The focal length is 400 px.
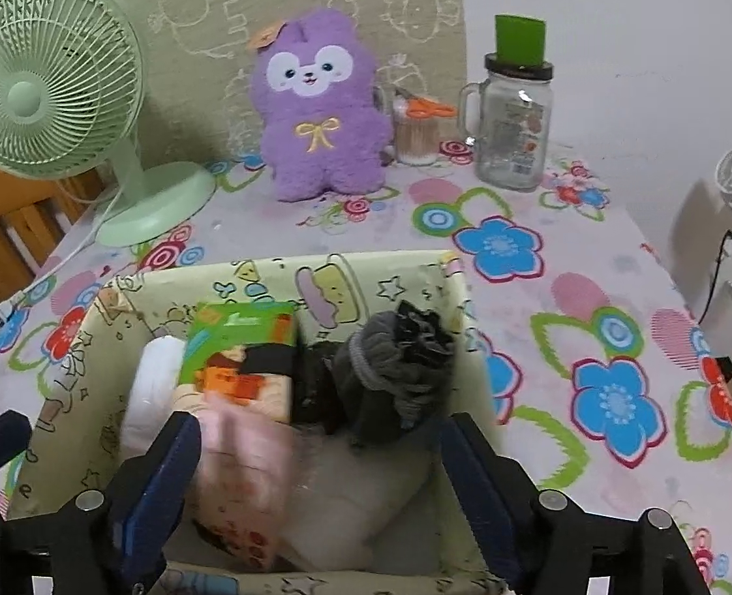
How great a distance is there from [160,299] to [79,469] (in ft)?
0.340

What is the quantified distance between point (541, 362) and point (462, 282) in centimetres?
12.2

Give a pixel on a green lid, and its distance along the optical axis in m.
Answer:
(520,40), 0.304 m

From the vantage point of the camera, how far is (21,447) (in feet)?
0.360

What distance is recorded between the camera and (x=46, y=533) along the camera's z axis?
2.02 inches

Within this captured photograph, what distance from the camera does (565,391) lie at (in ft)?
0.784

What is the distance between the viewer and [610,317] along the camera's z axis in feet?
0.918

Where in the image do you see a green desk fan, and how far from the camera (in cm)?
[45, 92], 22.5 cm

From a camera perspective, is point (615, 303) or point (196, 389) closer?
point (196, 389)

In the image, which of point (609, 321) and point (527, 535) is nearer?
point (527, 535)

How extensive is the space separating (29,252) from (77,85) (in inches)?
21.44

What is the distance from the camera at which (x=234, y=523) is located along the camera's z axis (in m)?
0.144

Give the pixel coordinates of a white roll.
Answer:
(149, 382)

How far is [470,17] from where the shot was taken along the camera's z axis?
1.284ft

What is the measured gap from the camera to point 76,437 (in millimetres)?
148

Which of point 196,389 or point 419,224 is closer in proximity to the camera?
point 196,389

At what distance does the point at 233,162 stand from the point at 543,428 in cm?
48.6

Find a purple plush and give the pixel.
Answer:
[319, 105]

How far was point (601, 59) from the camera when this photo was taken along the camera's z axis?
16.00 inches

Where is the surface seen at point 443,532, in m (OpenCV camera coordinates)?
(0.041, 0.114, 0.171)

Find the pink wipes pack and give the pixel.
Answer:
(244, 481)

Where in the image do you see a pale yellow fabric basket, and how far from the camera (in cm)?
[460, 285], 17.7 cm

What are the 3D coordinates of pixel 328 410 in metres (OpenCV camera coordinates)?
(-0.018, 0.055, 0.189)
